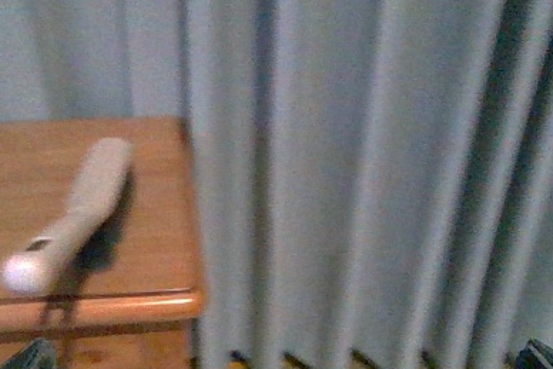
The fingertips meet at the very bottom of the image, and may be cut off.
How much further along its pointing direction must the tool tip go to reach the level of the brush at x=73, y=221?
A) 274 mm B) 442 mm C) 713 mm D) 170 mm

A

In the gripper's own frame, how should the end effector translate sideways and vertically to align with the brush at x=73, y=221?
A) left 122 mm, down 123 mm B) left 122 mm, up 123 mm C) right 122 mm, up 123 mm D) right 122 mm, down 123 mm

A

